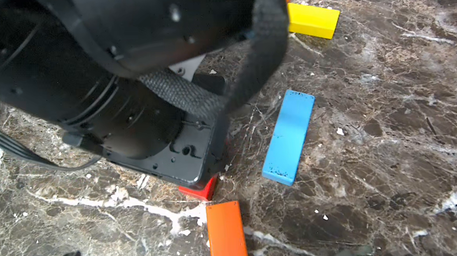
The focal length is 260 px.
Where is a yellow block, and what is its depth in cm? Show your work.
Location: (312, 20)
Edges: (309, 35), (314, 6)
Size in the image = sqrt((314 - 309)**2 + (35 - 6)**2) = 29 px
Real size ~ 3.2 cm
Distance = focal length * real size / size in the image = 260 * 3.2 / 29 = 28.7 cm
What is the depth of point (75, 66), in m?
0.097
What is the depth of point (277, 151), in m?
0.241
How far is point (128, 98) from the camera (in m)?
0.125
